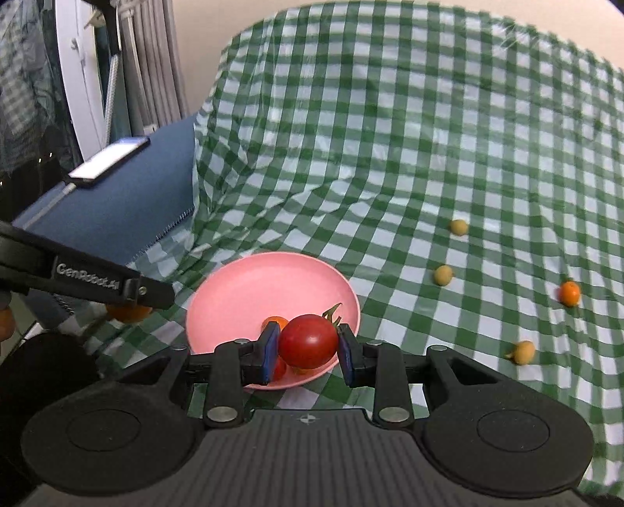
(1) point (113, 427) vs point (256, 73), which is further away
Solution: point (256, 73)
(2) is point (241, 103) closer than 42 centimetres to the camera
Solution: no
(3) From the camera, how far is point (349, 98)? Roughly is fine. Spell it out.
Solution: fifty-six centimetres
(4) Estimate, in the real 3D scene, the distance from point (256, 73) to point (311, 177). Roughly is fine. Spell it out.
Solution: twenty-nine centimetres
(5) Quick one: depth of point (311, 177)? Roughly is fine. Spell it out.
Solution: fifty-nine centimetres
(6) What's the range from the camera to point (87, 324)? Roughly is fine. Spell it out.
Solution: twenty-nine centimetres
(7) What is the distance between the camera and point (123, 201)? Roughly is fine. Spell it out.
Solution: thirty-five centimetres
